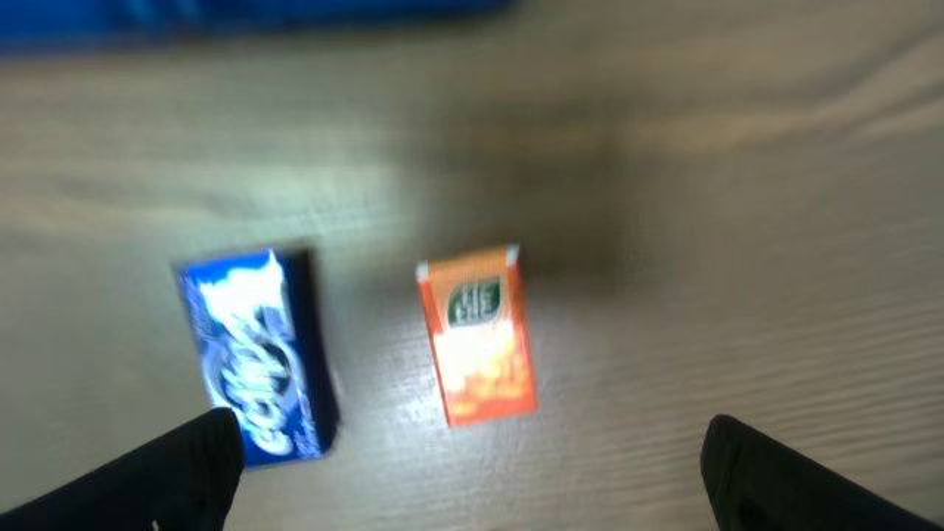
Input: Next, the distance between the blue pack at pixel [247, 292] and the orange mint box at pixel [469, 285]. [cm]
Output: 8.3 centimeters
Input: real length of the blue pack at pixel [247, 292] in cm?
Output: 8.1 centimeters
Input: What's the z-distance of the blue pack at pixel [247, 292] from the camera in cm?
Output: 17.6 centimeters
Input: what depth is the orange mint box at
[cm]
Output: 18.3 centimeters
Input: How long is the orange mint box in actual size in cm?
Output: 6.5 centimeters
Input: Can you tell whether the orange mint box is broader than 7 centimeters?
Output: No
